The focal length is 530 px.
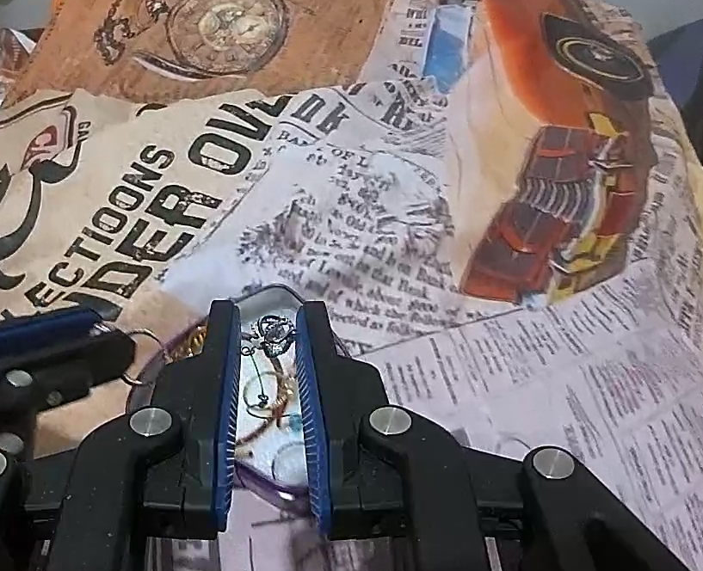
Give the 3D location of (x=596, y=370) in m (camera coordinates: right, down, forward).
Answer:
(0.124, 0.046, 0.247)

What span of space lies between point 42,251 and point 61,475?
0.260 metres

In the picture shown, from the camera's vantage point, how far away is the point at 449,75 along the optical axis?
52.0cm

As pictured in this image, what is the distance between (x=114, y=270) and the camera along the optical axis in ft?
0.911

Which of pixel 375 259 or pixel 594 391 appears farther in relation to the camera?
pixel 375 259

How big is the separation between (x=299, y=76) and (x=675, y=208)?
0.358 meters

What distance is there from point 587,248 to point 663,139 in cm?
19.9

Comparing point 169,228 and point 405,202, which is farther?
point 405,202

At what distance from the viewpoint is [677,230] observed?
0.343 metres

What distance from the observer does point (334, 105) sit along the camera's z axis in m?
0.384

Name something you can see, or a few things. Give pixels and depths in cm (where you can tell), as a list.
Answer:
- hoop (142, 333)
- tin (268, 485): 19.8 cm

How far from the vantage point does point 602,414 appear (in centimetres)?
23.2

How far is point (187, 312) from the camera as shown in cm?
25.7

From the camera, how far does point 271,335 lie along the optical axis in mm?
243

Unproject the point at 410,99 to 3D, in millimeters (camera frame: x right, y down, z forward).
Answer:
(57, -168, 466)

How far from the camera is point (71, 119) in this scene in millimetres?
430

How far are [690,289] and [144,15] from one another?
0.567 m

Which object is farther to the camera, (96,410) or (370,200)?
(370,200)
